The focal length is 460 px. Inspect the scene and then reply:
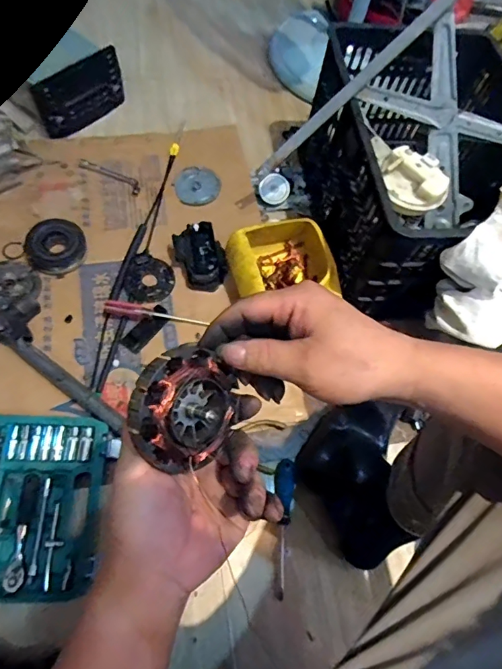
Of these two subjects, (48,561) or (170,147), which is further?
(170,147)

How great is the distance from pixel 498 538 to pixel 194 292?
647 mm

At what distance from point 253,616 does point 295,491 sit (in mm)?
189

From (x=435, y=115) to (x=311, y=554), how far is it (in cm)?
73.6

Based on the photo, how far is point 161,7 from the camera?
1375mm

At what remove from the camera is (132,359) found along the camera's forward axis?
812 mm

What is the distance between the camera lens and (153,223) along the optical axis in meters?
0.941

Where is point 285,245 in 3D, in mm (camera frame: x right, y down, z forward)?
(70, -178, 929)

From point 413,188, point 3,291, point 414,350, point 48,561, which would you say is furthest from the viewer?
point 3,291

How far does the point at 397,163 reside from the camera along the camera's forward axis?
0.742 metres

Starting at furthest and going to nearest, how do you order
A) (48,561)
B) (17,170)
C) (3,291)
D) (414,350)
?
1. (17,170)
2. (3,291)
3. (48,561)
4. (414,350)

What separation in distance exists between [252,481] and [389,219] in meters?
0.503

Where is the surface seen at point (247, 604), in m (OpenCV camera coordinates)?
(-0.004, 0.401, 0.684)

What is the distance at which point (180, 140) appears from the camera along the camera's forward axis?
3.415 ft

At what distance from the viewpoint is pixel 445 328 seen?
73.4cm

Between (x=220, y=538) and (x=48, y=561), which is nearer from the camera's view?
(x=220, y=538)

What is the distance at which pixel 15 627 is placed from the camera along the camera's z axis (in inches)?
24.55

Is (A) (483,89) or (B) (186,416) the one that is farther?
(A) (483,89)

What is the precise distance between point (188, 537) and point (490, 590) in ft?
0.776

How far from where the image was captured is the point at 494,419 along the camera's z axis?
286 millimetres

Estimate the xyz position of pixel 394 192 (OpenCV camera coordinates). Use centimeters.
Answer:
(23.0, -22.8, 73.8)

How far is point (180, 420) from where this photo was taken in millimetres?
290

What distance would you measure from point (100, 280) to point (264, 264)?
1.039 ft
